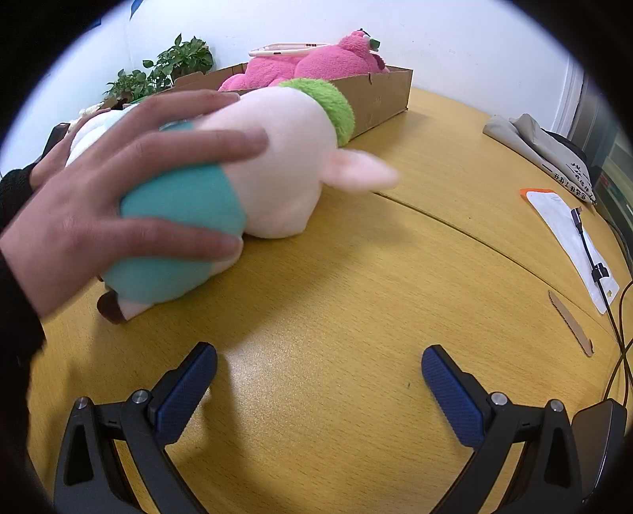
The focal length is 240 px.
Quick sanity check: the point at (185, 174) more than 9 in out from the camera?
no
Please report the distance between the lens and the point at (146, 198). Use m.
0.083 m
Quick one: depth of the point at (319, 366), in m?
0.112 m
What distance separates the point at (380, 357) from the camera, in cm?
11.3 cm
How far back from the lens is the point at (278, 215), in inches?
5.4 in
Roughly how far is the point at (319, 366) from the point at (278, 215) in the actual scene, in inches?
3.4 in
